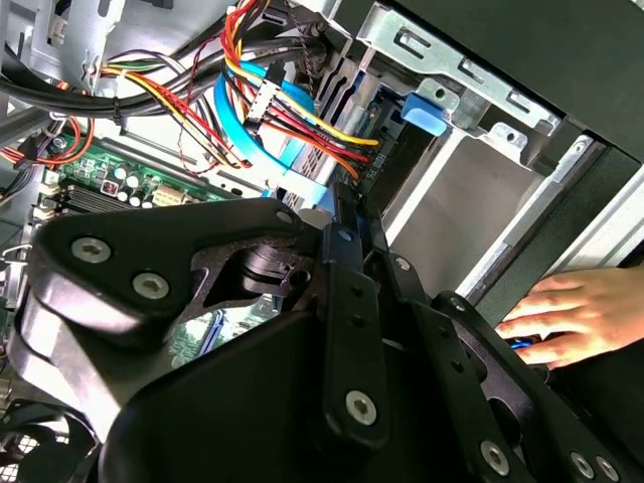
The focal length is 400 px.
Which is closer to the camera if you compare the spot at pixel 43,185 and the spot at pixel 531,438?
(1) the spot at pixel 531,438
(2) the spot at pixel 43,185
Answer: (1) the spot at pixel 531,438
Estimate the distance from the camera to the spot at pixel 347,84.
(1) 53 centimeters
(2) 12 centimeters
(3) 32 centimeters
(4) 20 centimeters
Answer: (4) 20 centimeters
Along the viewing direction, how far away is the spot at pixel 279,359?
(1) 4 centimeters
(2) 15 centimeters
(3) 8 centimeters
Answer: (3) 8 centimeters
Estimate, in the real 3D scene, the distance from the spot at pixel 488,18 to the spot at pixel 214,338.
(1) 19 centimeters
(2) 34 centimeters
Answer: (2) 34 centimeters
